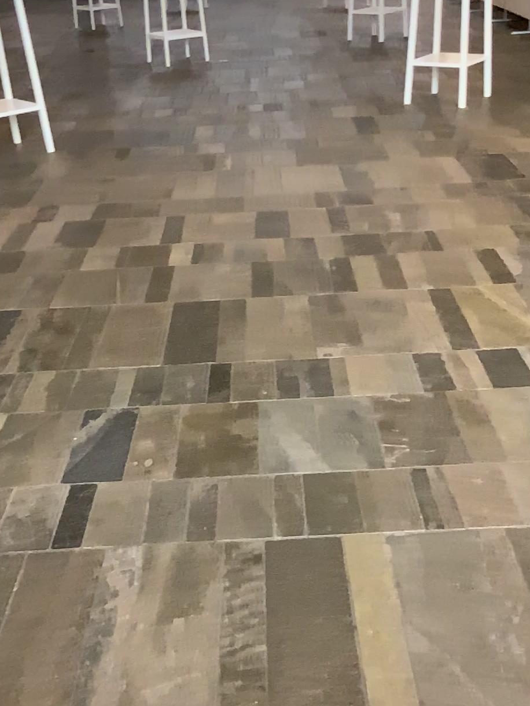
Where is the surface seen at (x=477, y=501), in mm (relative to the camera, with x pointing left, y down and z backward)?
(-568, 398, -2445)

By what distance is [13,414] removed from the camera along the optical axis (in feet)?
9.92

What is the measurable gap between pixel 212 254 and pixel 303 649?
2608 millimetres

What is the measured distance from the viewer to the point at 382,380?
3115 millimetres

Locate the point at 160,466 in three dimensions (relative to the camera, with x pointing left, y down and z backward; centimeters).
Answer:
(31, 33, -268)

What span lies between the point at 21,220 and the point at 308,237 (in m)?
1.60

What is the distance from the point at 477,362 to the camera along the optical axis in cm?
319

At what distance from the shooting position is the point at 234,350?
3.39 m

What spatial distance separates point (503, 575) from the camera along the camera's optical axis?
2165 mm

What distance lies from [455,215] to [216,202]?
1281 millimetres

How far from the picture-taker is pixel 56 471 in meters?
2.69

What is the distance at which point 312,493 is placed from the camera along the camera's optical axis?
2523mm

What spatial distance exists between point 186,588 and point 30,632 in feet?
1.22

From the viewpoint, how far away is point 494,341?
3.34 meters

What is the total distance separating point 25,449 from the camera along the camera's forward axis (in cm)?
281

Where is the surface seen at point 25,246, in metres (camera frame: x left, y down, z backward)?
(1.18, -0.53, -4.59)
